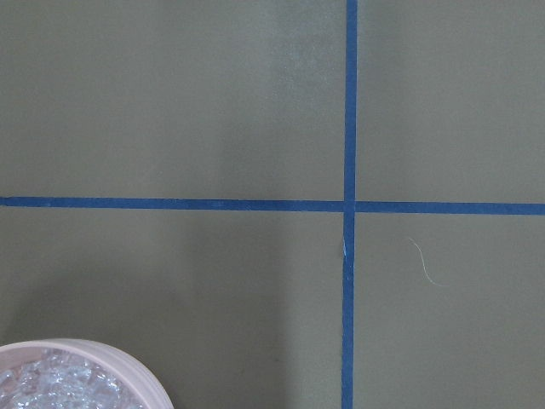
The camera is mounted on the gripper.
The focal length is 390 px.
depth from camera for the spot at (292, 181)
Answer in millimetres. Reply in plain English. The camera is separated from the spot at (292, 181) by 366 mm.
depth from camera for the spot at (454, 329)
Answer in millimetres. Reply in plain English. The camera is separated from the spot at (454, 329) by 345 mm.
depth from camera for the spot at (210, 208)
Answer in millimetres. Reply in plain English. The camera is separated from the spot at (210, 208) by 372 mm.
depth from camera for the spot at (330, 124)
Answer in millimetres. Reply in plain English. The camera is separated from the spot at (330, 124) by 366 mm.
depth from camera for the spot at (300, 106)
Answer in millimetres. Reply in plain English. The camera is separated from the spot at (300, 106) by 369 mm.
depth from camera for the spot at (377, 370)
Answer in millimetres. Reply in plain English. The camera is separated from the spot at (377, 370) by 348 mm.
